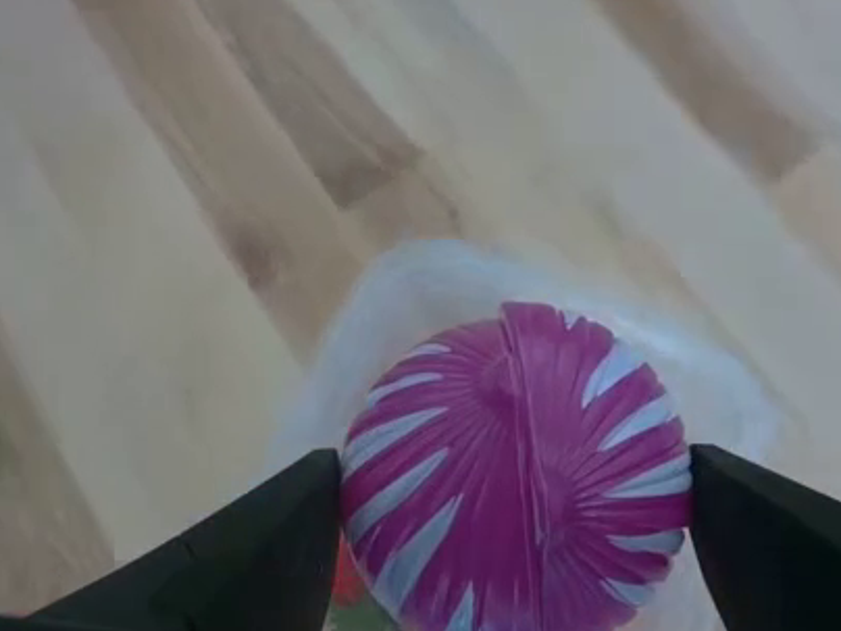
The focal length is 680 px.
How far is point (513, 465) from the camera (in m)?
0.09
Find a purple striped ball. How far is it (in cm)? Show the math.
Position in the image: (515, 457)
Edge pixels: (358, 566), (673, 409)
Apparent size = sqrt((673 - 358)^2 + (566 - 409)^2) = 352 px
Real size ≈ 5.1 cm
Depth = focal length * real size / apparent size = 680 * 5.1 / 352 = 9.9 cm
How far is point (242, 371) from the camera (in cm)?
24.3
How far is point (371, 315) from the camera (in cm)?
24.6
